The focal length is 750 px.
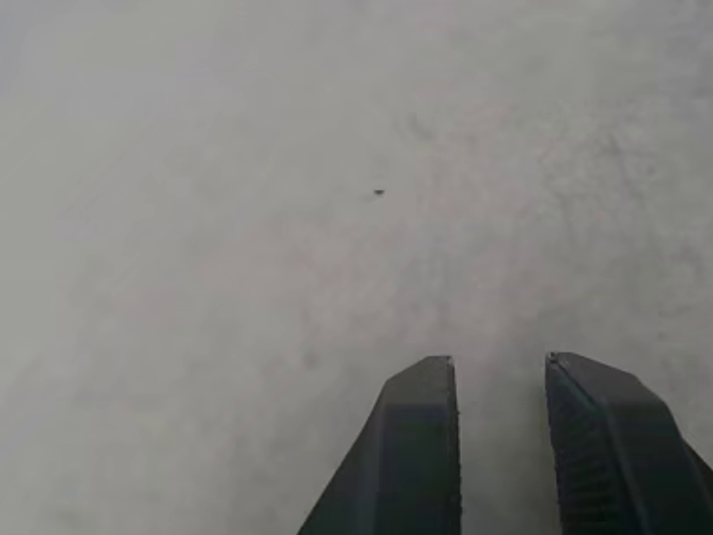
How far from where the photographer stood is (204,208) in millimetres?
175

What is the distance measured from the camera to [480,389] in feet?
0.374

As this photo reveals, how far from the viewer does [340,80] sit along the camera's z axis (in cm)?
17.9

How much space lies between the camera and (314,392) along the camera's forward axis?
0.129m

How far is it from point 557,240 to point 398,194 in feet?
0.119

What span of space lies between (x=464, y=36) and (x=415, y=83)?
0.016 metres

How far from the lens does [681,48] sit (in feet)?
0.444

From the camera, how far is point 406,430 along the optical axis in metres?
0.076

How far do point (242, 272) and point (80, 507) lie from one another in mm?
55

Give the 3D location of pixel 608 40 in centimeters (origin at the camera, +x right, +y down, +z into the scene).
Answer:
(5.0, -4.5, 14.5)

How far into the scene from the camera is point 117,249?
181 mm

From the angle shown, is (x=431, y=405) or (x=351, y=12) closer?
(x=431, y=405)

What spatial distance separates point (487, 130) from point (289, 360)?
0.193 ft

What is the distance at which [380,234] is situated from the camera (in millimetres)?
144

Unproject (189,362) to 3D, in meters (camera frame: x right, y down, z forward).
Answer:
(-0.032, 0.019, 0.148)

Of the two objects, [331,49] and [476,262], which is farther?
[331,49]

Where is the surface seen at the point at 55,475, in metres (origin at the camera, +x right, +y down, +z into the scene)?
(-0.059, 0.041, 0.147)

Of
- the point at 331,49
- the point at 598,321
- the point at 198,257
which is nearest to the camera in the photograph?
the point at 598,321

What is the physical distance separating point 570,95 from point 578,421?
3.09 inches

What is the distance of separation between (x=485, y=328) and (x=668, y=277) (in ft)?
0.097

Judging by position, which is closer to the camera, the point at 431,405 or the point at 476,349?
the point at 431,405

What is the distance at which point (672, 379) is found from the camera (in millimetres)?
101

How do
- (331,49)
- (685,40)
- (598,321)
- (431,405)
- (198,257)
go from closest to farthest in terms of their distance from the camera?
(431,405) → (598,321) → (685,40) → (198,257) → (331,49)
